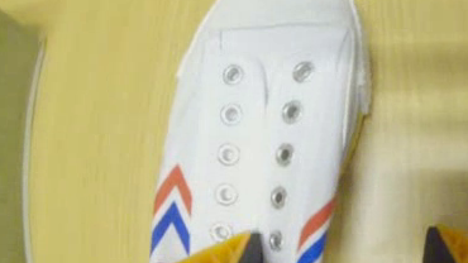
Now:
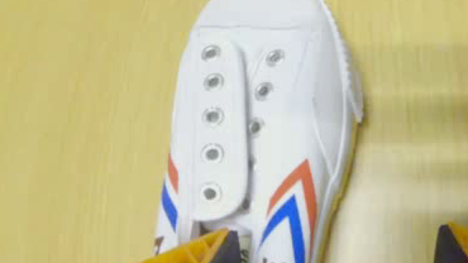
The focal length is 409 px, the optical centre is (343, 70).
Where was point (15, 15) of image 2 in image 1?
out of view
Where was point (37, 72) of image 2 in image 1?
hidden
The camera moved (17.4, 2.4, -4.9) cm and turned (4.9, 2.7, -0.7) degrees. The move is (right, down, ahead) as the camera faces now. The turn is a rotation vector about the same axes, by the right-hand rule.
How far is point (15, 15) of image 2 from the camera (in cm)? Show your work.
Match in image 1: out of view, so can't triangulate
Depth ≈ 30.4 cm
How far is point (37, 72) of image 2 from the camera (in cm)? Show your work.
Match in image 1: hidden, so can't triangulate
Depth ≈ 25.9 cm
